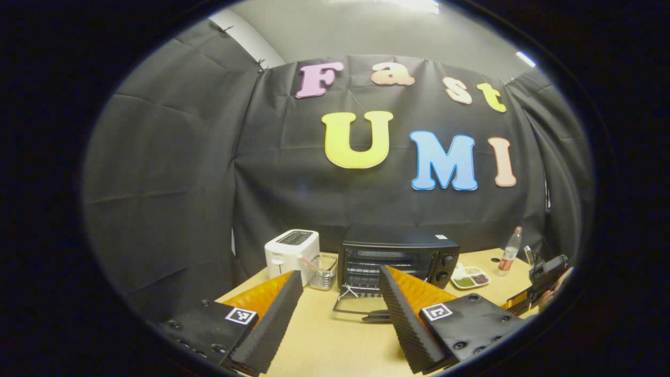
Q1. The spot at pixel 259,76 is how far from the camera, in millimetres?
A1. 943

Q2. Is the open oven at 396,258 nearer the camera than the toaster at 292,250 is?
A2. No.

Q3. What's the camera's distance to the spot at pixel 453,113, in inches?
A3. 27.5

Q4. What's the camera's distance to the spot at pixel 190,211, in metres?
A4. 0.545

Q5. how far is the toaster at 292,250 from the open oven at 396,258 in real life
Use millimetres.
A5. 403

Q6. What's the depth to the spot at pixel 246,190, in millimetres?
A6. 847

